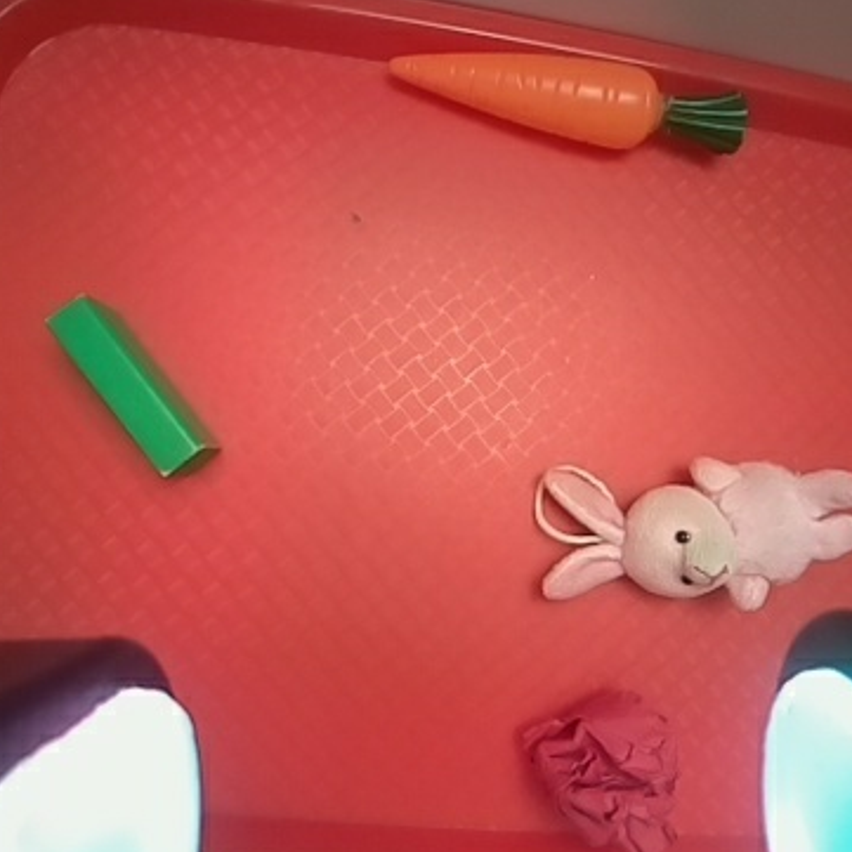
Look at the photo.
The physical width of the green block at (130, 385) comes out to 0.02 metres.
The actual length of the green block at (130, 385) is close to 0.06 metres.
